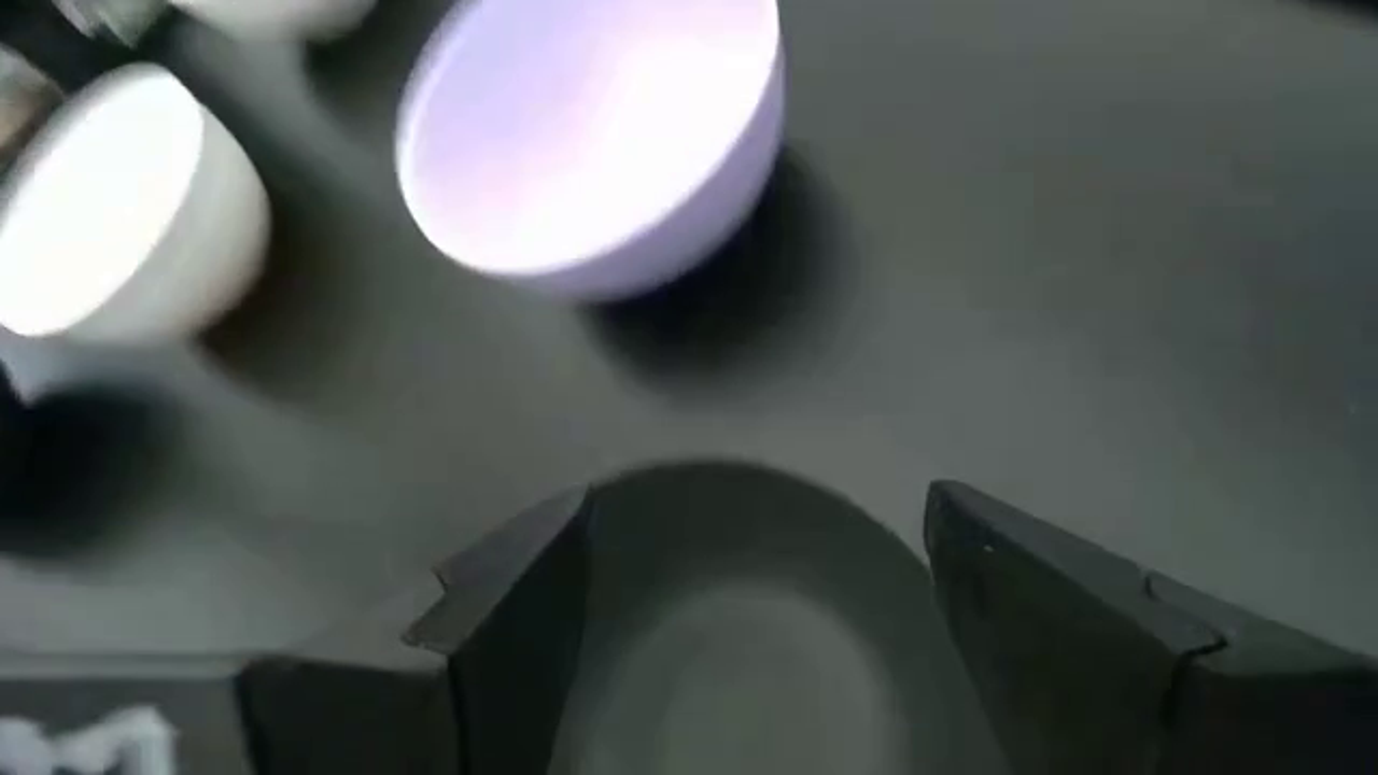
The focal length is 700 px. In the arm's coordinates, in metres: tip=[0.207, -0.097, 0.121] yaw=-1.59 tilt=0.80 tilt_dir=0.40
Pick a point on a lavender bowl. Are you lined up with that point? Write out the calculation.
Lavender bowl: pixel (593, 130)
Going straight down, the gripper lands at: (879, 578)
Error right in the picture ≈ -0.104 m
Error up in the picture ≈ 0.195 m
Picture right, in the arm's axes = (cos(yaw), sin(yaw)) = (cos(-1.59), sin(-1.59)) = (-0.019, -1.000)
Picture up, in the arm's axes = (-sin(yaw), cos(yaw)) = (1.000, -0.019)
Move = error right × picture right + error up × picture up = -0.104 × (-0.019, -1.000) + 0.195 × (1.000, -0.019) = (0.197, 0.100) m
Goal = tip + move = (0.207, -0.097) + (0.197, 0.100) = (0.404, 0.003) m
Length of the move = √(0.197² + 0.100²) = 0.221 m
Lined up (within 0.02 m)? 0.221 ≥ 0.02, so no
